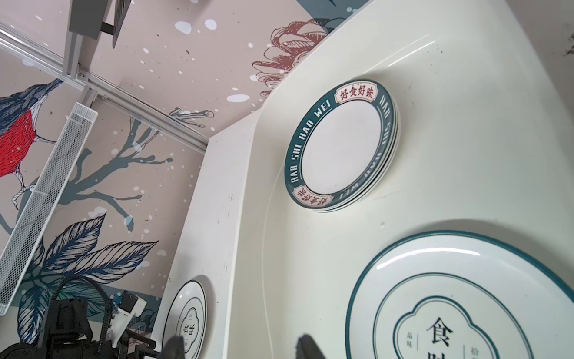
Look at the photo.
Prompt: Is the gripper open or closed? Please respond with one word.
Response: Open

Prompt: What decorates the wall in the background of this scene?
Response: The wall is decorated with a mural of birds, branches, leaves and flowers on a pinkish background.

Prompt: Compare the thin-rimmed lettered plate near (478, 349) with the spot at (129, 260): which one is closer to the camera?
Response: The thin-rimmed lettered plate near (478, 349)

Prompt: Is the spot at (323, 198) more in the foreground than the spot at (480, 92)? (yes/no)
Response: No

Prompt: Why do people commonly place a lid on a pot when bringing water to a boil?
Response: A lid retains heat and steam, which allows the water to boil more quickly.

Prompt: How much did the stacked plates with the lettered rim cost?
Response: The price of the stacked plates cannot be determined from the photo.

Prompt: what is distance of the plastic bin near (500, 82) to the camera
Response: 33.1 centimetres

